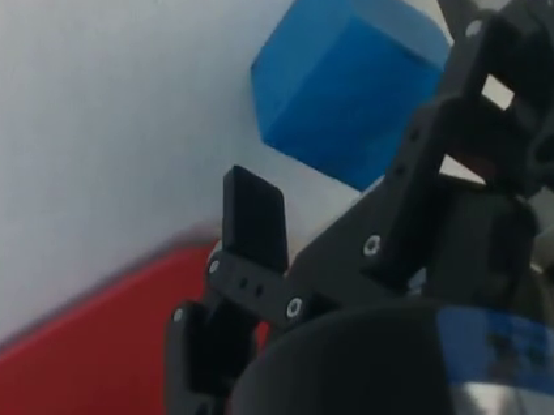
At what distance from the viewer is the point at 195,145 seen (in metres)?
0.297

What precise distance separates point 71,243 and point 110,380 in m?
0.083

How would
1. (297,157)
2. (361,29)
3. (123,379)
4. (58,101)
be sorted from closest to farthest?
(361,29), (297,157), (58,101), (123,379)

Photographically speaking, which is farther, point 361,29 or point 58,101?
point 58,101

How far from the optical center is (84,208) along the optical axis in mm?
310

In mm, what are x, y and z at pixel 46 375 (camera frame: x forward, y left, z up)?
(361, 105, -77)

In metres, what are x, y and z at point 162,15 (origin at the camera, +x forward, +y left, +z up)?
(0.264, 0.038, 0.065)

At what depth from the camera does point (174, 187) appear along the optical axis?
1.012ft

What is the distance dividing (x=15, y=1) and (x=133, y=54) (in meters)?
0.042

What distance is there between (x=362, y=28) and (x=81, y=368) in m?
0.220

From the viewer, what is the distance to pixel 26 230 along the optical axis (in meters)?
0.313

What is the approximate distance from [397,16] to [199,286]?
14.6 centimetres

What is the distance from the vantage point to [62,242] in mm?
318

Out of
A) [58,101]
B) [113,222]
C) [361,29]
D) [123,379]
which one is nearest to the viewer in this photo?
[361,29]

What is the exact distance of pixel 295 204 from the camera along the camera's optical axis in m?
0.320

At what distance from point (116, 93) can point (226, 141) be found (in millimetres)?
45

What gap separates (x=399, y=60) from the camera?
0.734 feet

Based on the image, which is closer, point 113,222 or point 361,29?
point 361,29

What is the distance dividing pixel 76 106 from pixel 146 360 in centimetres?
13.5

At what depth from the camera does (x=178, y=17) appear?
10.43 inches

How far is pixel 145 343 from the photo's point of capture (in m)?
0.356

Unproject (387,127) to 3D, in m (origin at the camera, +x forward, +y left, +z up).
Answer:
(0.239, -0.033, 0.024)

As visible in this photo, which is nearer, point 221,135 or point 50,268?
point 221,135
